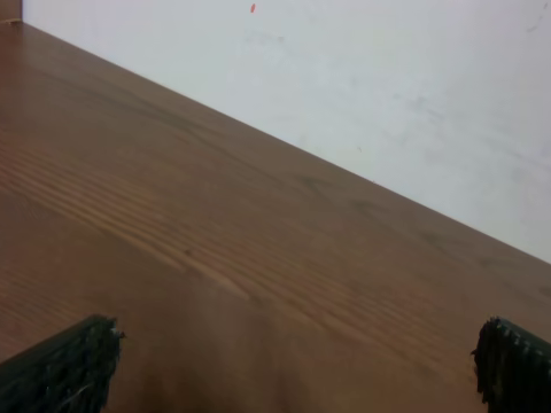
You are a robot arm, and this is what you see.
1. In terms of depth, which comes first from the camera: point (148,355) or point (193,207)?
point (148,355)
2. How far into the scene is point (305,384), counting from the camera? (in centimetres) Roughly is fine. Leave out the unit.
27
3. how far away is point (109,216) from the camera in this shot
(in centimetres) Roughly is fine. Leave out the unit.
34
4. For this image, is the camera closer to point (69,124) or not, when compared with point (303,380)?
no
